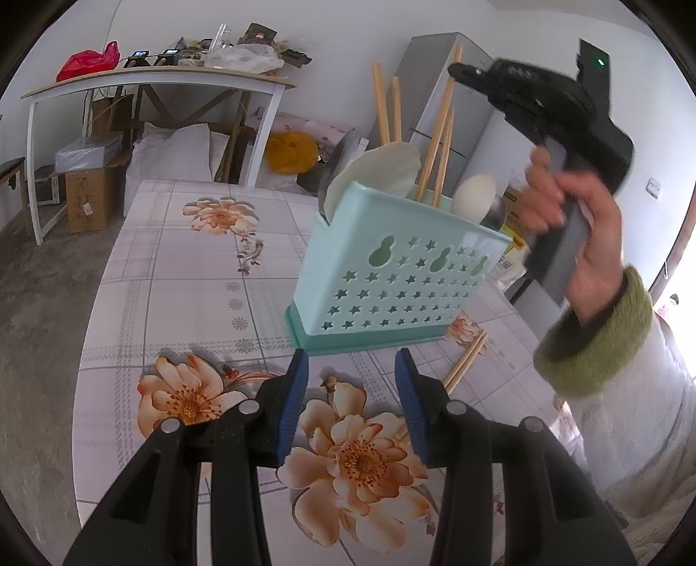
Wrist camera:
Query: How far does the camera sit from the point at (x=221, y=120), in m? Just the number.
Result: 1.350
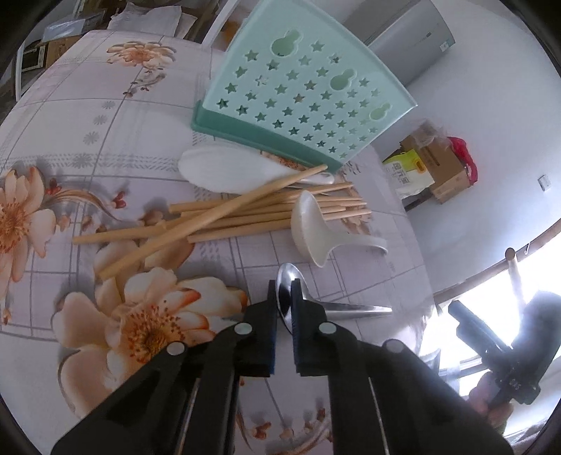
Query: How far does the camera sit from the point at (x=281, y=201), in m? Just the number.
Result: 0.167
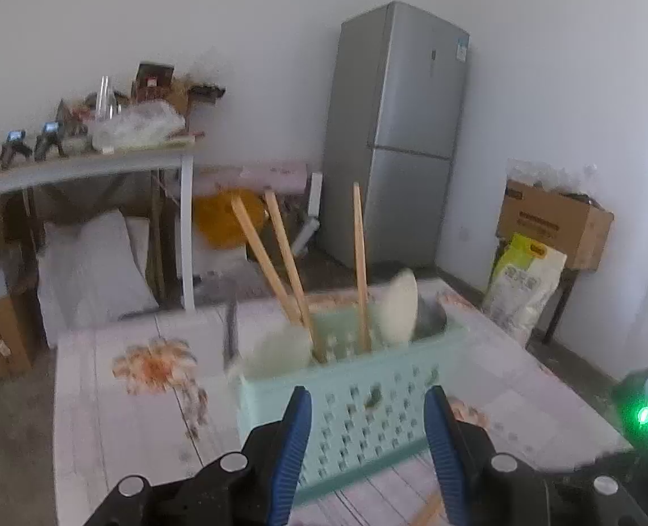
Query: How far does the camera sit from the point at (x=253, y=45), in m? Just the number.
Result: 1.795
